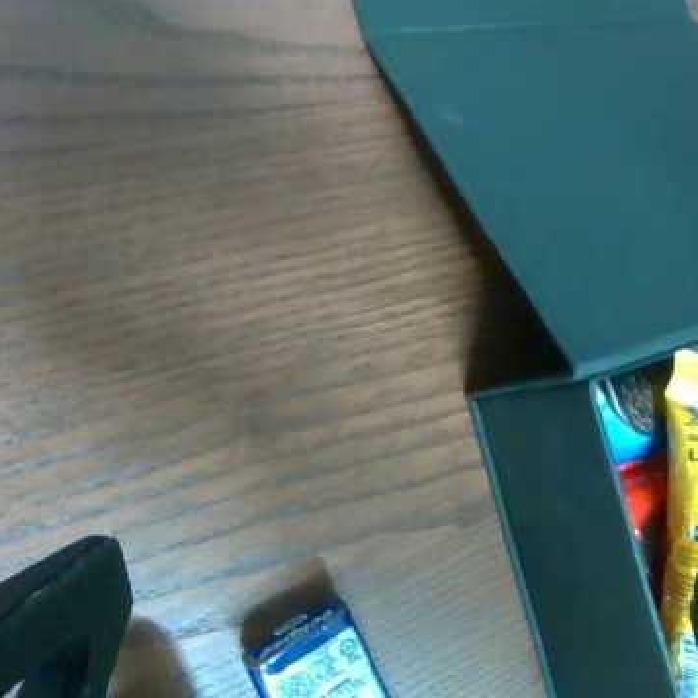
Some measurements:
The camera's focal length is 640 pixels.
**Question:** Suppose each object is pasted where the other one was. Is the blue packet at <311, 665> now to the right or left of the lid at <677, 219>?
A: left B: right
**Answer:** B

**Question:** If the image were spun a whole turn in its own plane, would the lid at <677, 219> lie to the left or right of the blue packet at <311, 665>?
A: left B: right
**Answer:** B

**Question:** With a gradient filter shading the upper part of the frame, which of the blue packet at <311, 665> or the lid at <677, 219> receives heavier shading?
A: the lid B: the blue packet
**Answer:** A

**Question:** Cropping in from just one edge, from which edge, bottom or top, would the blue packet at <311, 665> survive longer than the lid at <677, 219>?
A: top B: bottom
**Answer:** A

